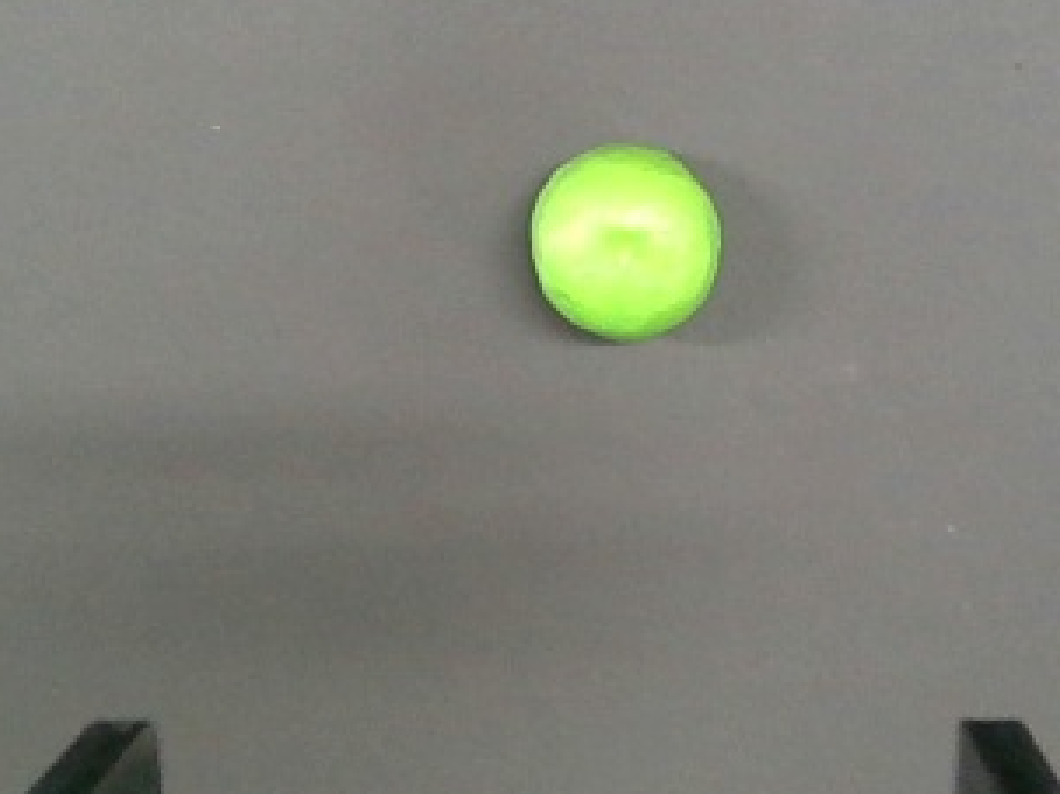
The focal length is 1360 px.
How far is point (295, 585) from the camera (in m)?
0.62
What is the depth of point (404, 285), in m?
0.59
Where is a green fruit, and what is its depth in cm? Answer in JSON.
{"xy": [624, 215], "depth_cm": 51.8}
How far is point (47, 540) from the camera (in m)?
0.62
